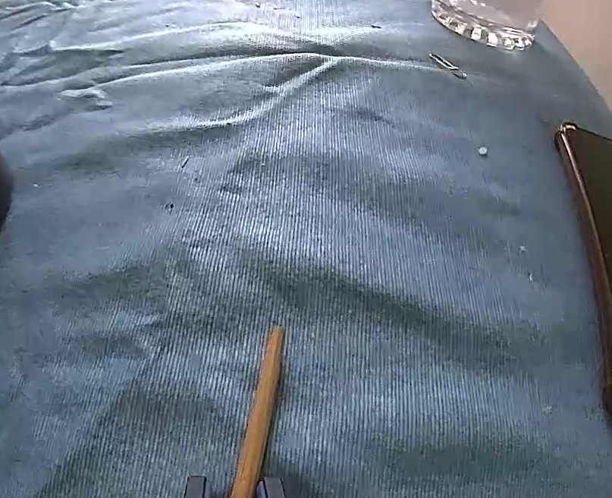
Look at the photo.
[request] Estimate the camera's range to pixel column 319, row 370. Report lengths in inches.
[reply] Approx. 5.6 in.
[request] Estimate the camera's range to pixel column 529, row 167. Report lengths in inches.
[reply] Approx. 8.3 in.
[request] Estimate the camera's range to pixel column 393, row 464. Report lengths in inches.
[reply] Approx. 4.9 in.
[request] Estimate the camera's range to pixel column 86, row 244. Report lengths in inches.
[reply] Approx. 6.6 in.
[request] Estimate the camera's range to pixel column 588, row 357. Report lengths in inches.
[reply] Approx. 5.9 in.
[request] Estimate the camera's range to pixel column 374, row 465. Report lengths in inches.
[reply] Approx. 4.8 in.
